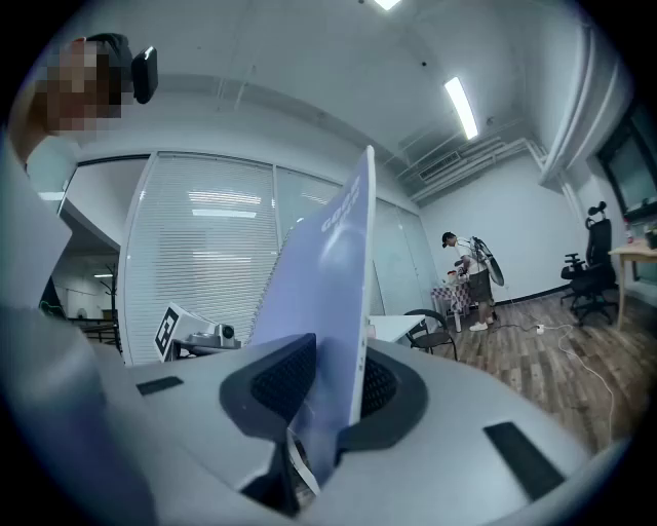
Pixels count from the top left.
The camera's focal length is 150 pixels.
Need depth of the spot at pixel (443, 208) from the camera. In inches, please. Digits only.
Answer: 114.3
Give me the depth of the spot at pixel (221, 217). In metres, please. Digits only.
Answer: 0.972
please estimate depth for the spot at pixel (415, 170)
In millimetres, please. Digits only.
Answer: 2869
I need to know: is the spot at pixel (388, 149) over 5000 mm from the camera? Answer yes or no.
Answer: no
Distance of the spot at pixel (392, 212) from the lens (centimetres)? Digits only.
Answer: 244.1
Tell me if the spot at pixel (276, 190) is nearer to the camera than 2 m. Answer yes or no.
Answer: yes
